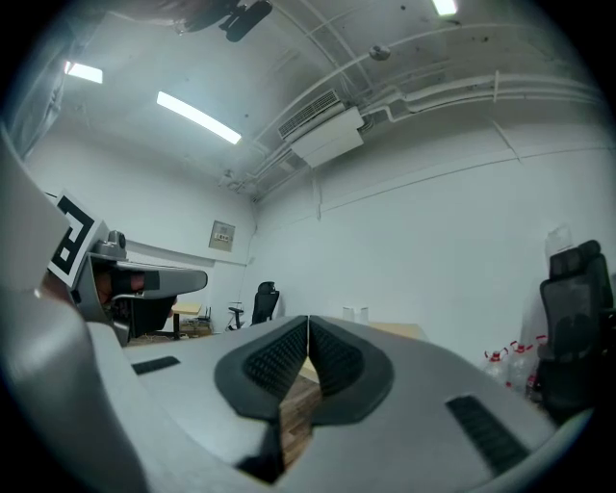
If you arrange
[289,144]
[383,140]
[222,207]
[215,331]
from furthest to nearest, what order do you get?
1. [222,207]
2. [215,331]
3. [289,144]
4. [383,140]

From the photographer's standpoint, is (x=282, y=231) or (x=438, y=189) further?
(x=282, y=231)

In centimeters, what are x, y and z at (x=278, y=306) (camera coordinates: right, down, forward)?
(-46.5, 87.9, 199.0)

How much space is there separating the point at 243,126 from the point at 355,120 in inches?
60.02

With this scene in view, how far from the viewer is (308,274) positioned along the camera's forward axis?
178.5 cm

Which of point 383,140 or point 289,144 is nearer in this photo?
point 383,140

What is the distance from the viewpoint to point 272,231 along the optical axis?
8.086 feet

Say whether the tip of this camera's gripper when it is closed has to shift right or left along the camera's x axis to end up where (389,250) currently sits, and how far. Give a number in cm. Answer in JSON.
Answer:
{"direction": "right", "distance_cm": 73.4}

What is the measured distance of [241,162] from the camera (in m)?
2.054

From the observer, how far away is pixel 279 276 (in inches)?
83.02

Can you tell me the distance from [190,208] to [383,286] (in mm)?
2899

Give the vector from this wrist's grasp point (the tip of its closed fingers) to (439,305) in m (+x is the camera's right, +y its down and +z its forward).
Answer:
(1.030, 0.424, 0.782)

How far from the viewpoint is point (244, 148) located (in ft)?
5.890

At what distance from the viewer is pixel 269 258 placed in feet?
7.789

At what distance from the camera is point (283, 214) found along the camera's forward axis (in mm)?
2386

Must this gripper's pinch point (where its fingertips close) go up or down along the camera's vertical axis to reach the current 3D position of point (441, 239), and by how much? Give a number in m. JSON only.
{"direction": "up", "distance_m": 0.109}

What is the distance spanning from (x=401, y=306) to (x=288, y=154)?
233.5 centimetres

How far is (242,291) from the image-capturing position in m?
2.495

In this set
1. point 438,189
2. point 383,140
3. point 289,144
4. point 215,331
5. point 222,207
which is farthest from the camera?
point 222,207

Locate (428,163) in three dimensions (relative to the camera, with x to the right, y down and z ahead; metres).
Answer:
(1.200, -0.842, 1.124)

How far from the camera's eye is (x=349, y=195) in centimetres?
165.2

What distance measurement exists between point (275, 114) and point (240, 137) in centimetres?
62.0

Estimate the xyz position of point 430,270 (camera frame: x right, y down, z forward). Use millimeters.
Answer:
(988, 200, 996)

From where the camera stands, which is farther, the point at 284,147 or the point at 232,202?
the point at 232,202

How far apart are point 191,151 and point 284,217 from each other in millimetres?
1870

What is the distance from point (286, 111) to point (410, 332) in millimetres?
2309

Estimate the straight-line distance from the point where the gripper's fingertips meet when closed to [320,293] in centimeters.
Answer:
159.7
